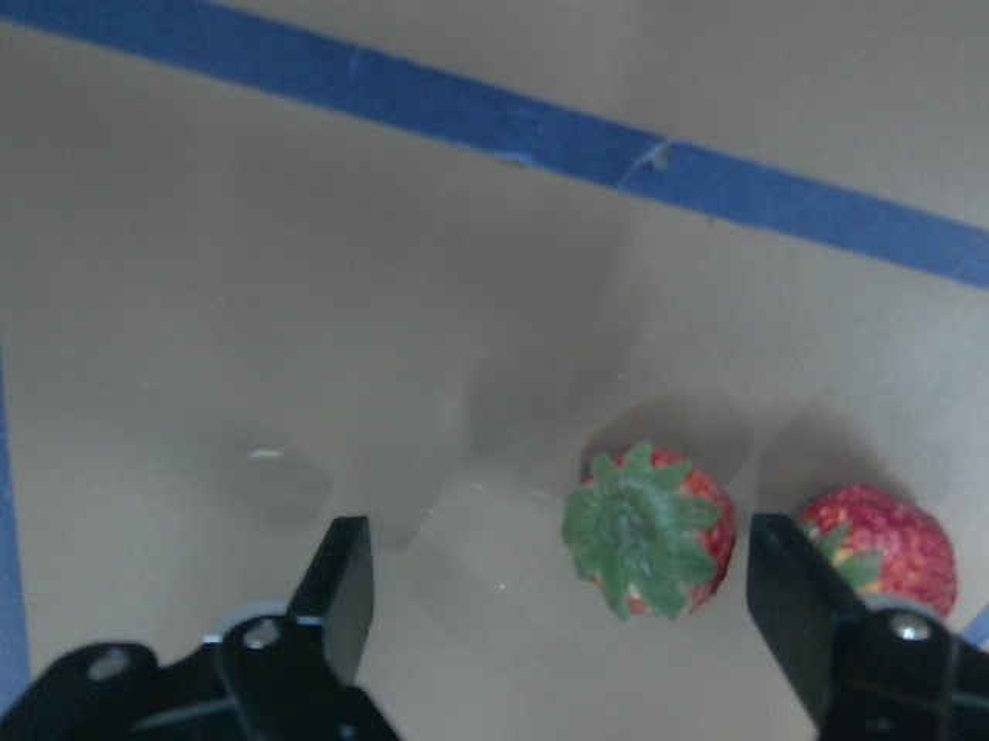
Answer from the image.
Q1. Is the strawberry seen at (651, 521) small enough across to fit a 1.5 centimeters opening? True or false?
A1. False.

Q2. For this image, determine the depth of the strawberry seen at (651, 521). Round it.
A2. About 12 centimeters from the camera.

